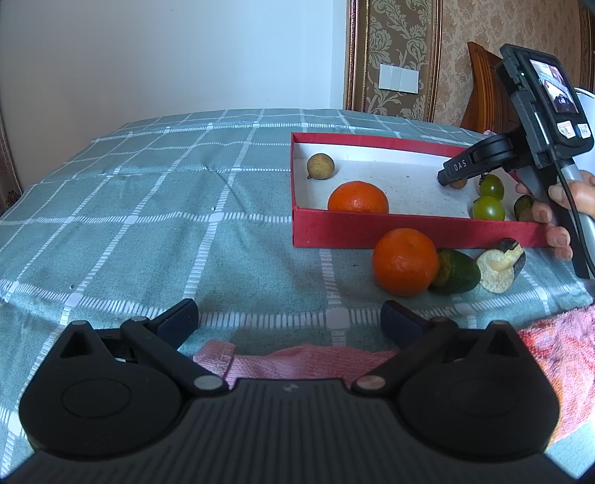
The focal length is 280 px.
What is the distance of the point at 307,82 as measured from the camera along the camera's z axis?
825mm

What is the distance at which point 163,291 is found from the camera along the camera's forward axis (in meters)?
0.17

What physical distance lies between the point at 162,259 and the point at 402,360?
177 millimetres

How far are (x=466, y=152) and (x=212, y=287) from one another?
242mm

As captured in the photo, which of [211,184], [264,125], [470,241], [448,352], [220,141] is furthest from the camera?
[264,125]

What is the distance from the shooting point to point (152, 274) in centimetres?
17.7

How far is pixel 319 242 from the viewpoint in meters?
0.20

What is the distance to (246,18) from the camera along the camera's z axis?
25.69 inches

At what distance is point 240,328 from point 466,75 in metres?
1.35

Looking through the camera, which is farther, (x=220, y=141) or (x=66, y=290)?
(x=220, y=141)

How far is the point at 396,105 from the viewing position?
860 millimetres

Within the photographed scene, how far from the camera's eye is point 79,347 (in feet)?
0.23

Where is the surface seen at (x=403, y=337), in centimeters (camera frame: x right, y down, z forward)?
(5.0, 4.6, 11.0)

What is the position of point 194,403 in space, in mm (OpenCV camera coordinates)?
(-21, 37, 51)

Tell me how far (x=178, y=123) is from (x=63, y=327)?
0.53m

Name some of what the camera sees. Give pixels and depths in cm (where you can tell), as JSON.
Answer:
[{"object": "green fruit", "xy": [457, 271], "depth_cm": 15.4}, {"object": "red box", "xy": [453, 232], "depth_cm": 18.9}, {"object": "brown longan", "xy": [320, 166], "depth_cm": 28.1}, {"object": "pink towel", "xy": [550, 357]}]

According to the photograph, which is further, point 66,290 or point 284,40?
point 284,40

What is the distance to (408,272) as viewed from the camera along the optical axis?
149 mm
